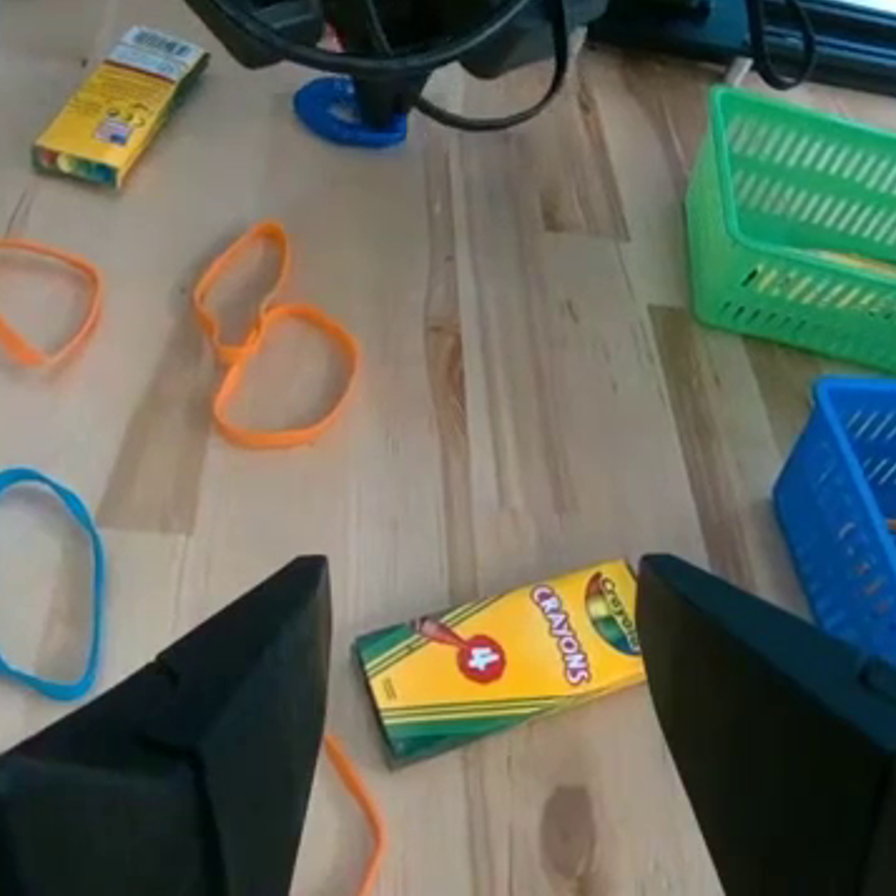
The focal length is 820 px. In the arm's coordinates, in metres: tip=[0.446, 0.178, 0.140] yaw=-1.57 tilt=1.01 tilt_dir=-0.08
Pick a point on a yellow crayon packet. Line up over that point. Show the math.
Yellow crayon packet: pixel (503, 653)
Where the gripper would land: (389, 821)
Error right in the image ~ 0.032 m
Error up in the image ~ 0.047 m
Image right, in the arm's axes = (cos(yaw), sin(yaw)) = (cos(-1.57), sin(-1.57)) = (0.001, -1.000)
Image up, in the arm's axes = (-sin(yaw), cos(yaw)) = (1.000, 0.001)
Move = error right * image right + error up * image up = 0.032 * (0.001, -1.000) + 0.047 * (1.000, 0.001) = (0.047, -0.032) m
Goal = tip + move = (0.446, 0.178) + (0.047, -0.032) = (0.493, 0.146) m
Distance to move = sqrt(0.047**2 + (-0.032)**2) = 0.057 m
Lined up already (within 0.02 m)? 0.057 >= 0.02, so no
